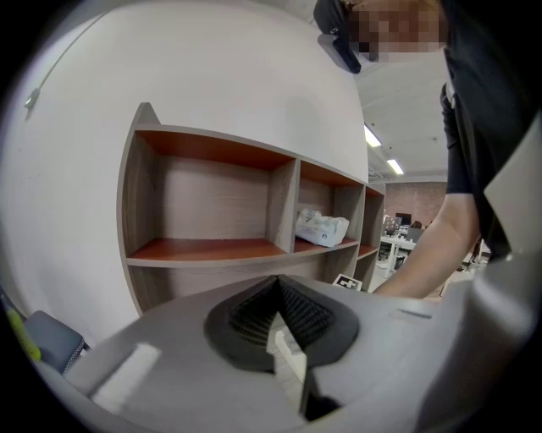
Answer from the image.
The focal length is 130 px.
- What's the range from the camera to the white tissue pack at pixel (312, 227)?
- 36.1 cm
